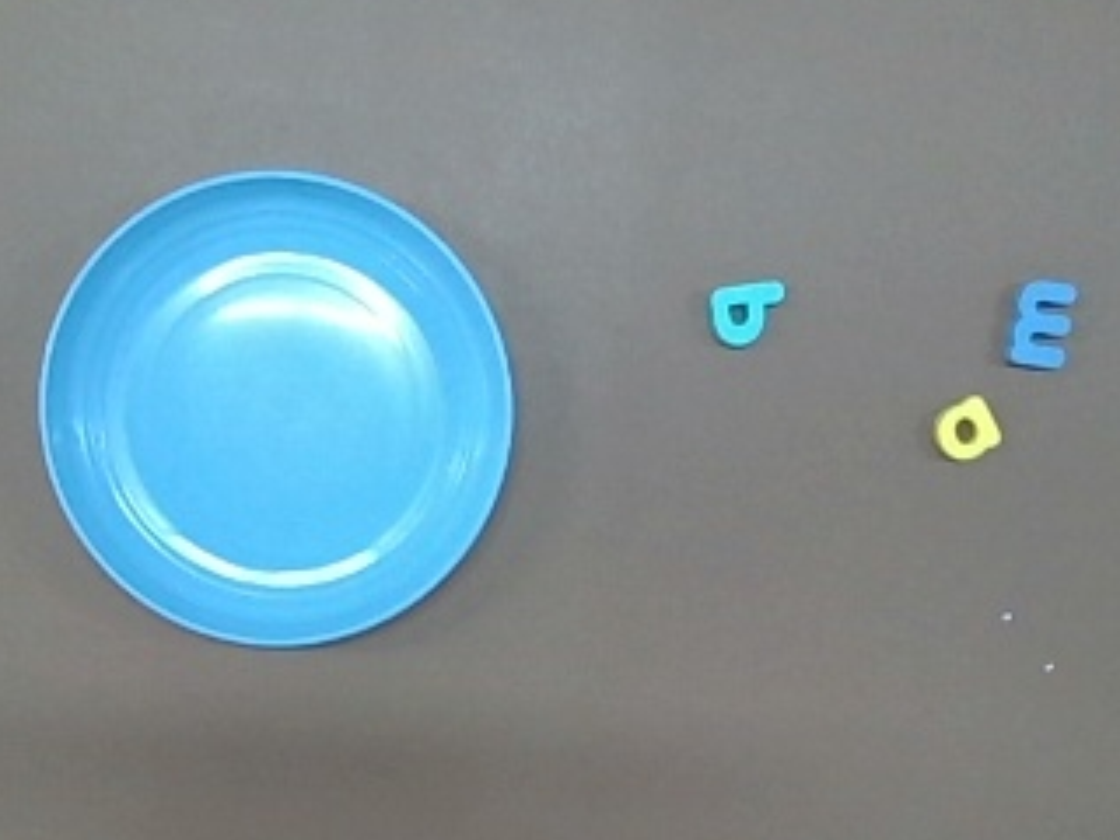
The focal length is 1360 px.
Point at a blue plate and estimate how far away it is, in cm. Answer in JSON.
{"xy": [278, 414], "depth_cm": 58.5}
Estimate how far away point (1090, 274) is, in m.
0.59
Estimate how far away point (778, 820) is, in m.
0.62
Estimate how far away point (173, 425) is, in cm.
58.4
